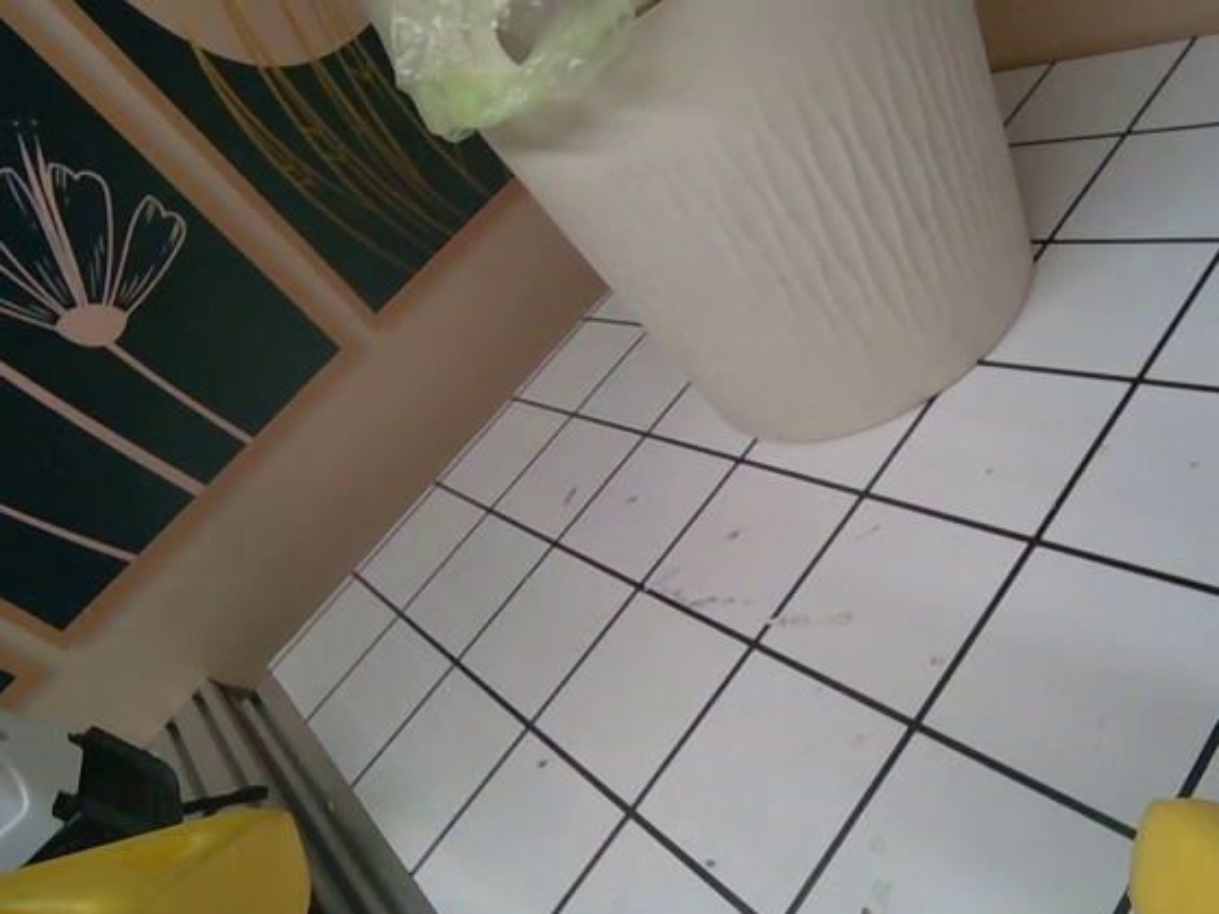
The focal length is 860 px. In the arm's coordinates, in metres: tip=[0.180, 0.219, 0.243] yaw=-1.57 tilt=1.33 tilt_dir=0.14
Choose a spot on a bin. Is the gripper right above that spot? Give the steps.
Bin: pixel (807, 219)
Going straight down, the gripper lands: below the picture
Error right in the picture ≈ 0.007 m
Error up in the picture ≈ 0.335 m
Picture right, in the arm's axes = (cos(yaw), sin(yaw)) = (cos(-1.57), sin(-1.57)) = (0.001, -1.000)
Picture up, in the arm's axes = (-sin(yaw), cos(yaw)) = (1.000, 0.001)
Move = error right * picture right + error up * picture up = 0.007 * (0.001, -1.000) + 0.335 * (1.000, 0.001) = (0.335, -0.007) m
New position = tip + move = (0.180, 0.219) + (0.335, -0.007) = (0.515, 0.212) m
Distance to move = sqrt(0.335^2 + (-0.007)^2) = 0.335 m
Lined up (within 0.02 m)? 0.335 >= 0.02, so no
